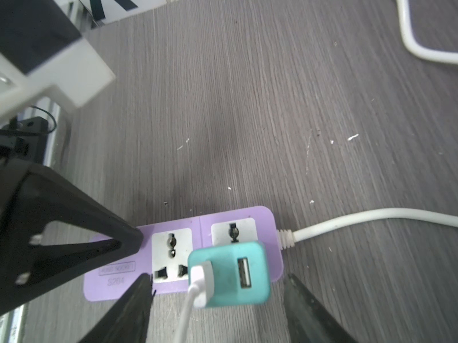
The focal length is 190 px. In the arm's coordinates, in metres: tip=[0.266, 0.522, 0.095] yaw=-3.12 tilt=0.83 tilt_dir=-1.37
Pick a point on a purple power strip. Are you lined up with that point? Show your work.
Purple power strip: pixel (118, 280)
Where the gripper would land if lowered vertically: (225, 282)
Offset right in the picture ≈ -0.089 m
Offset up in the picture ≈ -0.007 m
Picture right, in the arm's axes = (cos(yaw), sin(yaw)) = (cos(-3.12), sin(-3.12)) = (-1.000, -0.022)
Picture up, in the arm's axes = (-sin(yaw), cos(yaw)) = (0.022, -1.000)
Move = offset right · picture right + offset up · picture up = -0.089 · (-1.000, -0.022) + (-0.007) · (0.022, -1.000) = (0.089, 0.009) m
Target = tip + move = (0.266, 0.522) + (0.089, 0.009) = (0.355, 0.531) m
Length of the move = √(0.089² + 0.009²) = 0.089 m
Lined up (within 0.02 m)? 0.089 ≥ 0.02, so no
